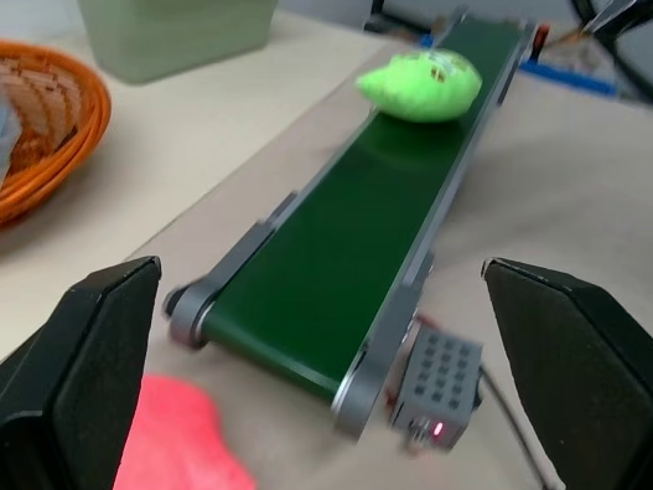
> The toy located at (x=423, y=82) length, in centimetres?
~10.6 cm
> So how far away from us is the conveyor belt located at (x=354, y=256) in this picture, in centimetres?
~29.0 cm
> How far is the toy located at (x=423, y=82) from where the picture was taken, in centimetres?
~38.8 cm
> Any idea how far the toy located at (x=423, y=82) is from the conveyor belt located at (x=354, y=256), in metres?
~0.182 m
